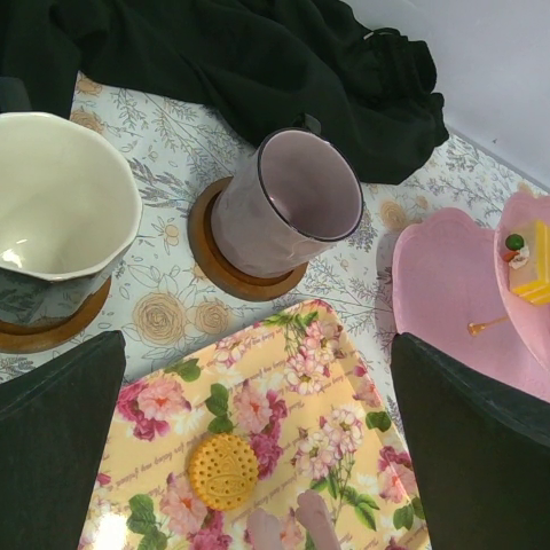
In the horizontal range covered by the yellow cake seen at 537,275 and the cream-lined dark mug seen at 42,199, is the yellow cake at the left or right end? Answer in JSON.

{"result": "right"}

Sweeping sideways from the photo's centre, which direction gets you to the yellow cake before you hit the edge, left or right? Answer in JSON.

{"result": "right"}

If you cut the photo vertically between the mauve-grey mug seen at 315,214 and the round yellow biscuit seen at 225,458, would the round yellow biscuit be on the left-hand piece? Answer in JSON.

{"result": "yes"}

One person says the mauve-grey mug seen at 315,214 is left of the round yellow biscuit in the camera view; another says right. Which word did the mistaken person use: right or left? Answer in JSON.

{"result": "left"}

